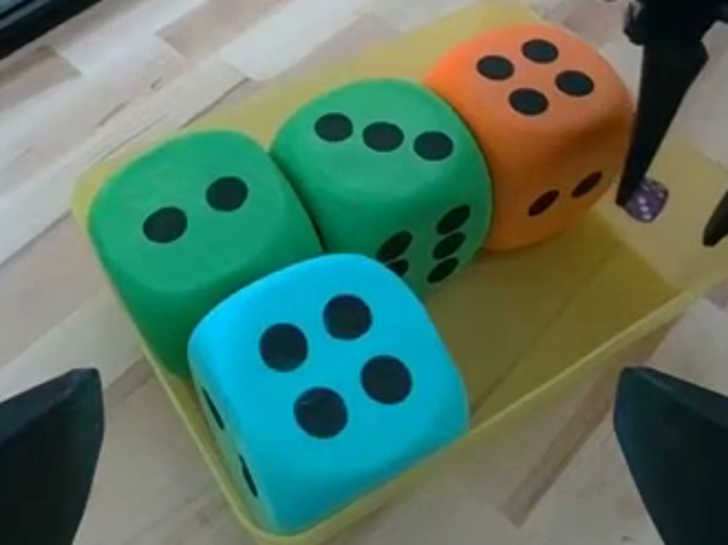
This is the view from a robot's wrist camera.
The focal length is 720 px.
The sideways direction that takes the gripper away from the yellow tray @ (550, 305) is left.
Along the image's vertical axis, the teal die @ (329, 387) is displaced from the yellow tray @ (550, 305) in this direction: down.
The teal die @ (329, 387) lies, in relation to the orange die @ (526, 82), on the left side of it in the image.
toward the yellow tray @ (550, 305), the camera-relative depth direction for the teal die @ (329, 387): farther
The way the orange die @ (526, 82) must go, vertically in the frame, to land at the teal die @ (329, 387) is down.
